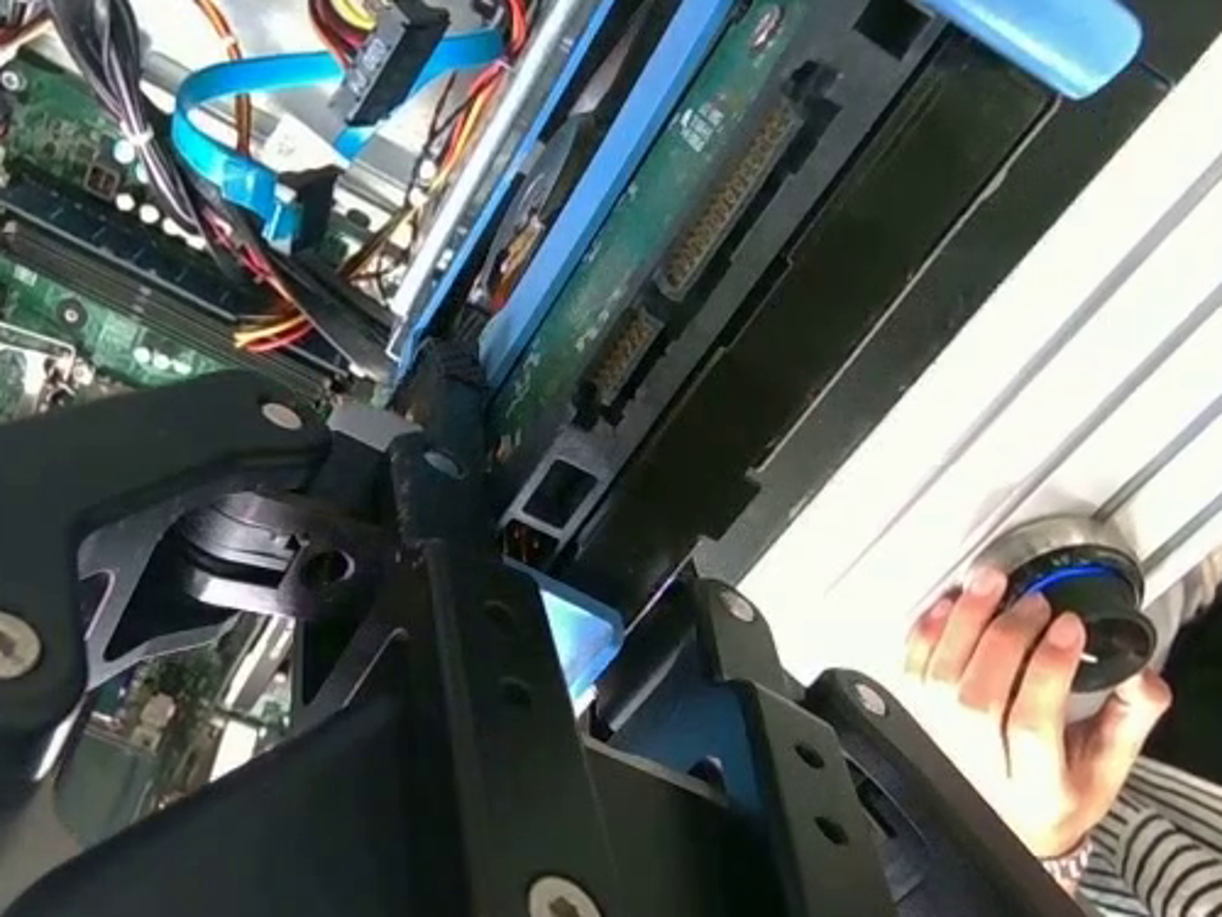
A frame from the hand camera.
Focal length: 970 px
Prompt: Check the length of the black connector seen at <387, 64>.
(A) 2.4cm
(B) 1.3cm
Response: A

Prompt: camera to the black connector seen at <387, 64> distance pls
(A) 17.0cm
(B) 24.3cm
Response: A

